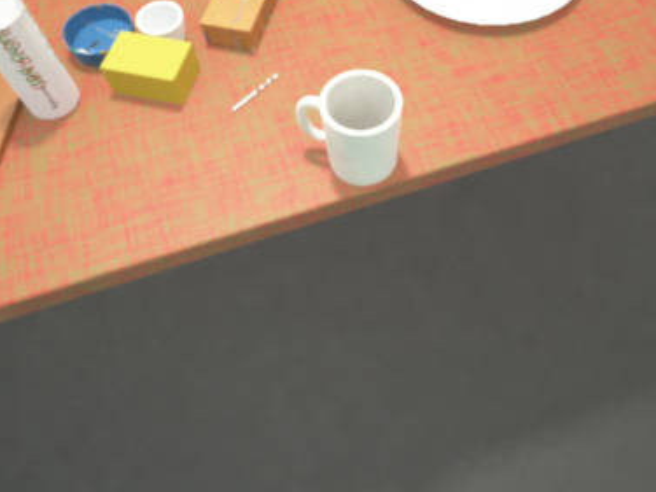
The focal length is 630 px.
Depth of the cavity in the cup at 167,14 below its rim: 37 mm
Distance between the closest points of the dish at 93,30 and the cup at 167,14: 12 mm
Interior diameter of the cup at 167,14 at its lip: 43 mm
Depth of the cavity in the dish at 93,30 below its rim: 20 mm
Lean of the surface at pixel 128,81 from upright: 1°
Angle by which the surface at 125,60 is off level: 1°
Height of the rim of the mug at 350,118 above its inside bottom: 86 mm
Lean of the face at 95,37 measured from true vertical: 90°
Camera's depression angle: 64°
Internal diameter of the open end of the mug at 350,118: 66 mm
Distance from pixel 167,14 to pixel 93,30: 92 mm
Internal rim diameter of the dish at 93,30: 74 mm
